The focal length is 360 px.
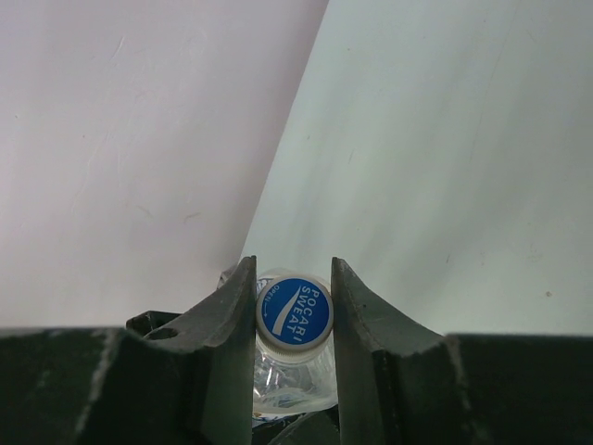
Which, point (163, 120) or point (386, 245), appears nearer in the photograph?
point (386, 245)

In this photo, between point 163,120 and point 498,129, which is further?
point 163,120

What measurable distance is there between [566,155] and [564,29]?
12.9 cm

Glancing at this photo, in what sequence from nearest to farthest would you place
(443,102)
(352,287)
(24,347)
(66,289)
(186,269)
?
(24,347), (352,287), (443,102), (66,289), (186,269)

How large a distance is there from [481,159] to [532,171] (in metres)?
0.057

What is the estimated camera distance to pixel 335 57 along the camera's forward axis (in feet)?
2.190

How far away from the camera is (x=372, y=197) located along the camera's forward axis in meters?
0.521

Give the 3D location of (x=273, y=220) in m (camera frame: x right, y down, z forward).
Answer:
(-0.054, -0.009, 0.741)

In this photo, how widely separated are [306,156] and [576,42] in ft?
1.412

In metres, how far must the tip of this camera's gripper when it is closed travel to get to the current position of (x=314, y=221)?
0.478

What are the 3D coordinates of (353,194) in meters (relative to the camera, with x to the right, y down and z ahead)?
(0.081, -0.047, 0.556)

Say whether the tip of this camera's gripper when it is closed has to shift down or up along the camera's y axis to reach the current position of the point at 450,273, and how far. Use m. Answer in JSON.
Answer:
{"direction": "down", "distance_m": 0.037}

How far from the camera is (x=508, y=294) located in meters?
0.344

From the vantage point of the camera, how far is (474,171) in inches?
15.61

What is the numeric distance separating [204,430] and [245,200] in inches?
31.89

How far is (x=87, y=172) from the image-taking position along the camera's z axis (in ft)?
2.214

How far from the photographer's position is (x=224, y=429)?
0.072m

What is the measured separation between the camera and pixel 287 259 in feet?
2.200

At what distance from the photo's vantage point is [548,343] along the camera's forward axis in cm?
3.4

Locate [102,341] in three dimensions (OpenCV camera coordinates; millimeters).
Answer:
(-19, 11, 34)

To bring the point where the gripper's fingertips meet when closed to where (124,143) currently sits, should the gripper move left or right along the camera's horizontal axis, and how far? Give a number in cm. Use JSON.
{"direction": "left", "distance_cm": 33.6}

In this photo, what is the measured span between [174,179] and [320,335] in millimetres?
713

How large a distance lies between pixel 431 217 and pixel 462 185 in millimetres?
51

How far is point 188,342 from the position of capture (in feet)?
0.227

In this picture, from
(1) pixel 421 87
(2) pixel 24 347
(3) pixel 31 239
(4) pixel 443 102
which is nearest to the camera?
(2) pixel 24 347

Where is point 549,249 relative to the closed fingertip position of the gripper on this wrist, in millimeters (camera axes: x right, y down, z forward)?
(225, 6, 173)

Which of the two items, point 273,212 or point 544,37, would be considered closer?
point 544,37
